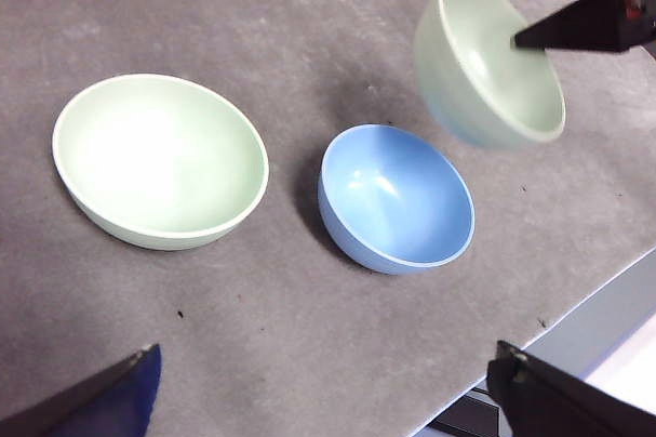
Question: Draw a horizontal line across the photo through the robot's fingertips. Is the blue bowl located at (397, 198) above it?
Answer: yes

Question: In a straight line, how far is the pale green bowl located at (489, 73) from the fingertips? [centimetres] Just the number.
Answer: 37.4

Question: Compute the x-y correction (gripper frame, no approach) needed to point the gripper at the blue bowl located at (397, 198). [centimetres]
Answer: right by 6.4 / down by 3.3

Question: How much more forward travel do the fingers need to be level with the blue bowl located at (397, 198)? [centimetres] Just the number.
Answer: 32.7

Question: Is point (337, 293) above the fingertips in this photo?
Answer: yes

